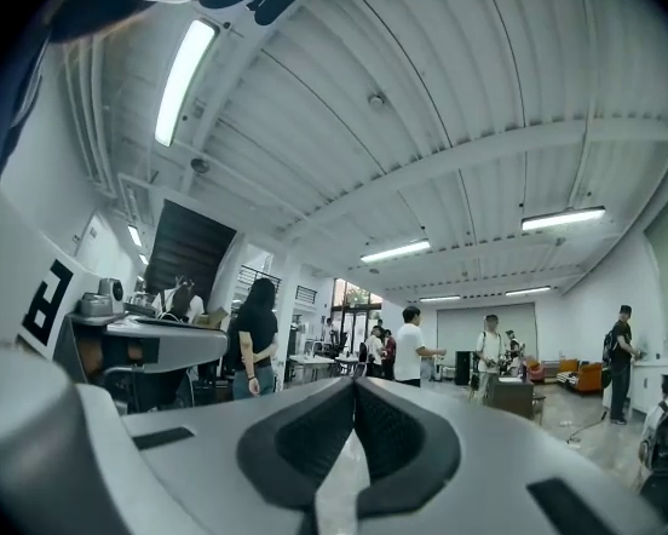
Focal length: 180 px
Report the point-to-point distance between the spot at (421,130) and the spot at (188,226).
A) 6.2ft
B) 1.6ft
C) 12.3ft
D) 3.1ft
C
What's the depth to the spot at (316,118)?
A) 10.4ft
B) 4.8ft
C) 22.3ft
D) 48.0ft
B
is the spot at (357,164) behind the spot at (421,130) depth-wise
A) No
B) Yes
B
